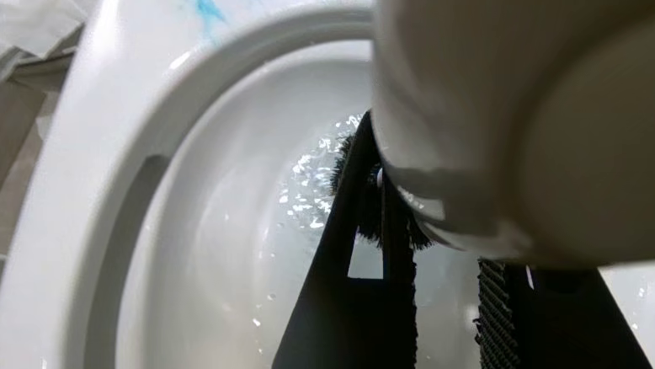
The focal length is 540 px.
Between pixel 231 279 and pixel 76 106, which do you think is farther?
pixel 231 279

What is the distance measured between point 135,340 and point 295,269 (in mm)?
135

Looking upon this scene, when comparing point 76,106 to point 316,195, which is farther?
point 316,195

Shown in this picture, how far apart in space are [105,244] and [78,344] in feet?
0.194

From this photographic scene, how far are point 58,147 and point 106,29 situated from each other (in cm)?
7.4

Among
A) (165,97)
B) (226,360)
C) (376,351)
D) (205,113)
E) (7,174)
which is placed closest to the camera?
(376,351)

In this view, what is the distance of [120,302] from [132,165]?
0.100m

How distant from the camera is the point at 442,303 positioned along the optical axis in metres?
0.436

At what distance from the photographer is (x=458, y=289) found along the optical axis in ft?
1.418

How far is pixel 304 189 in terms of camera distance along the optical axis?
18.44 inches

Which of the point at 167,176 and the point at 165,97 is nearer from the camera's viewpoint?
the point at 165,97

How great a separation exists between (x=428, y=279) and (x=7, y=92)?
0.592 meters

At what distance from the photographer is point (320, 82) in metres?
0.398

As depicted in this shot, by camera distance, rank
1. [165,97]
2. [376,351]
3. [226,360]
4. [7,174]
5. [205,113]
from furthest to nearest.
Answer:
[7,174], [226,360], [205,113], [165,97], [376,351]

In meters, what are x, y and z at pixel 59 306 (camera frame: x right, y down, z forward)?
(-0.149, 0.068, 0.326)

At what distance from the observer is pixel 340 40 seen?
14.05 inches

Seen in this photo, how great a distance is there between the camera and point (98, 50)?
326 mm

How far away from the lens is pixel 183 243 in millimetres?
420

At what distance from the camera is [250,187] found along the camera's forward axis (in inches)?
17.41

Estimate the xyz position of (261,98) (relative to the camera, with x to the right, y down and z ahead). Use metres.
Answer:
(-0.047, -0.063, 0.396)

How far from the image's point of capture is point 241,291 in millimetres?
455

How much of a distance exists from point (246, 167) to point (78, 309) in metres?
0.153

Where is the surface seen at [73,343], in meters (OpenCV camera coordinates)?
(-0.146, 0.091, 0.337)
